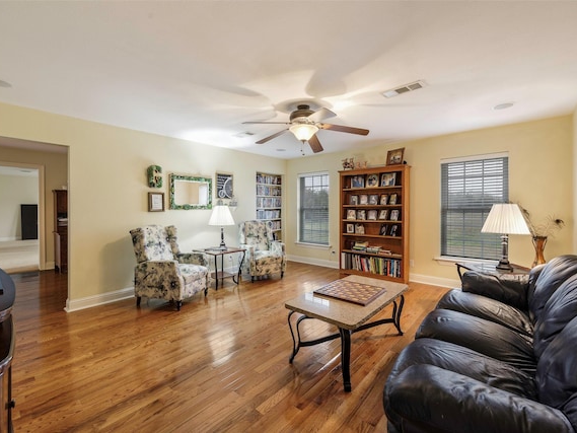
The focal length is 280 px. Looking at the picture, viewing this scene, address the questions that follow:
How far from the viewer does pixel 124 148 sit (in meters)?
3.96

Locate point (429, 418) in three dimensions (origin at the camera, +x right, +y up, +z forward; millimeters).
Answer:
(534, -762, 1029)

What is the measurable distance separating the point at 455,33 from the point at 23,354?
4257mm

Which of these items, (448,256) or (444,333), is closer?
(444,333)

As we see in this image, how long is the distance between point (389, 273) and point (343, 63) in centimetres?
356

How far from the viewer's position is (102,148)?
3.77 m

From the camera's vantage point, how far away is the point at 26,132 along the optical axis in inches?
126

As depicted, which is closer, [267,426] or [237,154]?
[267,426]

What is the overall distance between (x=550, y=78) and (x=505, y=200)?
6.18 feet

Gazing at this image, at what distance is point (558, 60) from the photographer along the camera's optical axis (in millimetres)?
2108

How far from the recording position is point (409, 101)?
2.94 metres

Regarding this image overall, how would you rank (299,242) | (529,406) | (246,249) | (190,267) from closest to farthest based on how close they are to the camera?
(529,406) < (190,267) < (246,249) < (299,242)

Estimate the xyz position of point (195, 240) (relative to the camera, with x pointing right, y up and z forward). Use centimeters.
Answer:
(-163, -43, 487)

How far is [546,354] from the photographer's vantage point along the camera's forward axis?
133 centimetres

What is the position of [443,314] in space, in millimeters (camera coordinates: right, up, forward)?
(1117, -707, 1955)

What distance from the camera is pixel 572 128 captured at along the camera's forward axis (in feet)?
10.8

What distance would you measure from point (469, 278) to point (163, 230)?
392 centimetres

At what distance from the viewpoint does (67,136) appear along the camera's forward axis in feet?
11.4

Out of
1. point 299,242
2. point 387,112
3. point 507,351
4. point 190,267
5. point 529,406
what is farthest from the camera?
point 299,242

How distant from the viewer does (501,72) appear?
7.55 feet

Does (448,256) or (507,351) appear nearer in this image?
(507,351)

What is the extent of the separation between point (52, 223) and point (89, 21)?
18.7ft

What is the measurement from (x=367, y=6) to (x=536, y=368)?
2.16 m
